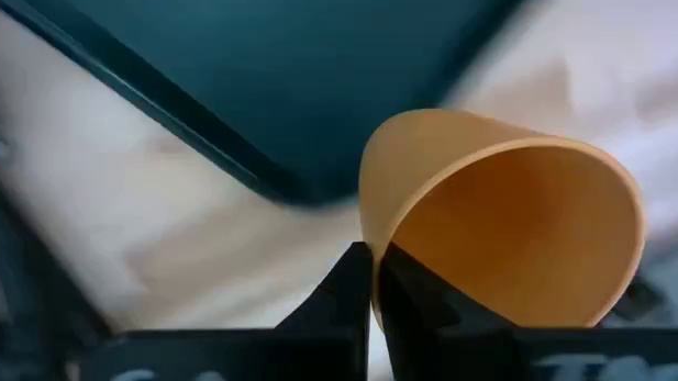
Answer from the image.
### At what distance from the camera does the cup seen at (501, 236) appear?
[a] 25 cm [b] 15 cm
b

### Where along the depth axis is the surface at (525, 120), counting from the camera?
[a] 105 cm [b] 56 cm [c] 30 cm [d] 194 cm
c

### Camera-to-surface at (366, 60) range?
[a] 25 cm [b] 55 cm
a

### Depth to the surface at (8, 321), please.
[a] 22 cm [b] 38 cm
a

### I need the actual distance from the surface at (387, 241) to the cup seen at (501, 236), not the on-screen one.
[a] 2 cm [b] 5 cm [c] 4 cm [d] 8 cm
d

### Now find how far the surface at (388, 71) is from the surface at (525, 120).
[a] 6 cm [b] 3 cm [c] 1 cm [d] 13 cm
d

